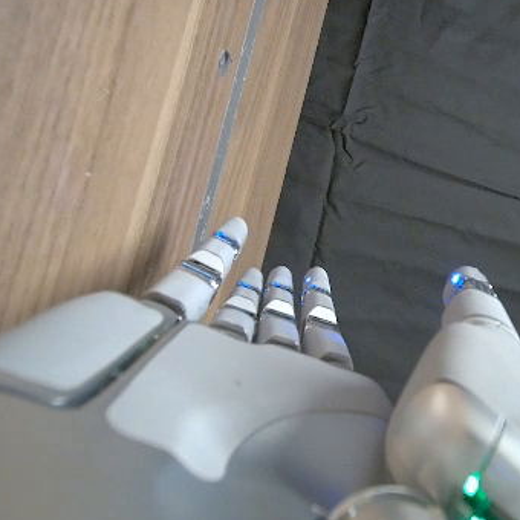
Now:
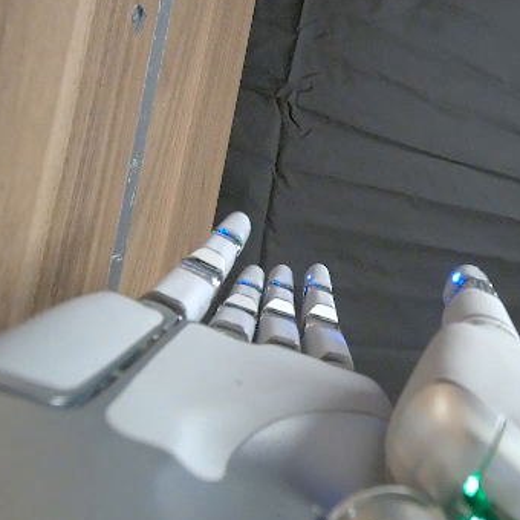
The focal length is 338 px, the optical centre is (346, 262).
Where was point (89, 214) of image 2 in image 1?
[165, 252]
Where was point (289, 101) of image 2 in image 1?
[344, 133]
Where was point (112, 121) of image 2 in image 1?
[193, 161]
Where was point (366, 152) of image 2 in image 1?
[417, 184]
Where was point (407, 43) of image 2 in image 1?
[464, 77]
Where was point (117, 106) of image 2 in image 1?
[198, 146]
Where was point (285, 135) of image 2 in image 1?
[337, 165]
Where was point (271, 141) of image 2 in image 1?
[324, 171]
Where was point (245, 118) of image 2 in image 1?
[300, 148]
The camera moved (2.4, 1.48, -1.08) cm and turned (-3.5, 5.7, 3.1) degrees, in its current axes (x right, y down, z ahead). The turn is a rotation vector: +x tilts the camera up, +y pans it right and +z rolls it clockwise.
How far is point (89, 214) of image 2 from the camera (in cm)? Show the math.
Match in image 1: (165, 252)
Lens distortion: small
Without the rotation = (165, 252) rotated by (3.5, -5.7, -3.1) degrees = (118, 241)
Shift in x = 118 − 89 = 29 px
Pixels from centre = 118 − 346 = -228 px
Depth = (focal length × move right − pixels from centre × move ahead) / shift = (338 × 2.4 − (-228) × (-1.08)) / 29 = (811.2 − 246.24) / 29 = 564.96 / 29 = 19.5 cm
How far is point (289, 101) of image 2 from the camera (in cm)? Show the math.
Match in image 1: (344, 133)
Lens distortion: small, but non-square pixels can throw off triangulation
Depth by eye ≈ 61.1 cm
